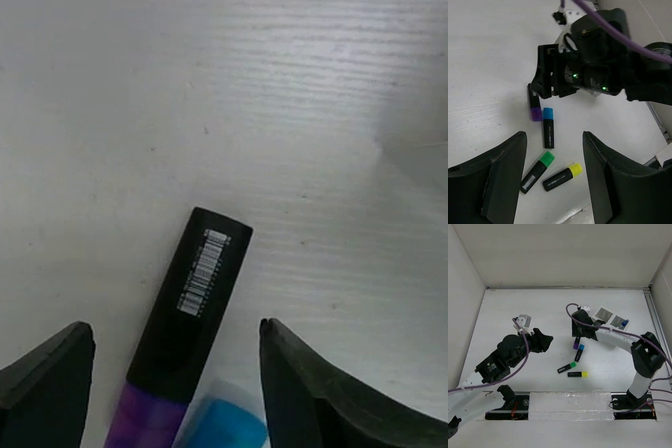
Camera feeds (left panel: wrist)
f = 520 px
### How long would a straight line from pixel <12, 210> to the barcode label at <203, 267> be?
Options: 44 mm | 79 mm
79 mm

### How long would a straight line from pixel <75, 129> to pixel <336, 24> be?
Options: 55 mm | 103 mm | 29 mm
103 mm

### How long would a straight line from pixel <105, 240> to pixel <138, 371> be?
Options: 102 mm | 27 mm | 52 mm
52 mm

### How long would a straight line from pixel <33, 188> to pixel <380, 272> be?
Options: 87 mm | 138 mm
138 mm

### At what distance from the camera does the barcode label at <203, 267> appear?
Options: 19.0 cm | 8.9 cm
19.0 cm

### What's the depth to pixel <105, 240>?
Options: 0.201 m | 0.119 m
0.201 m

